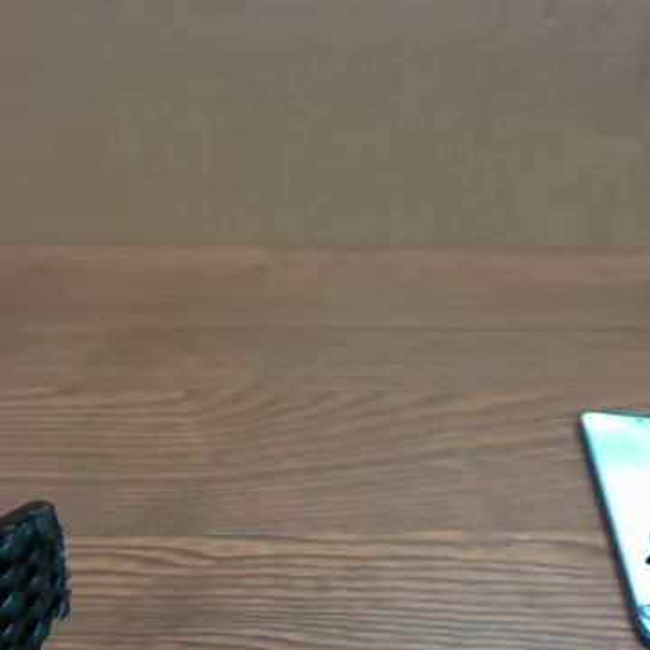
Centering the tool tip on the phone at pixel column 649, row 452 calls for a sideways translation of 18 cm right.
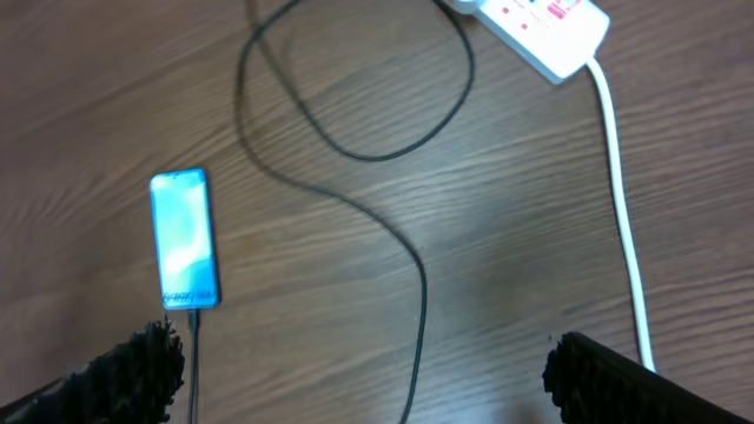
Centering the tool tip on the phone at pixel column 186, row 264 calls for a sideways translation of 22 cm left.
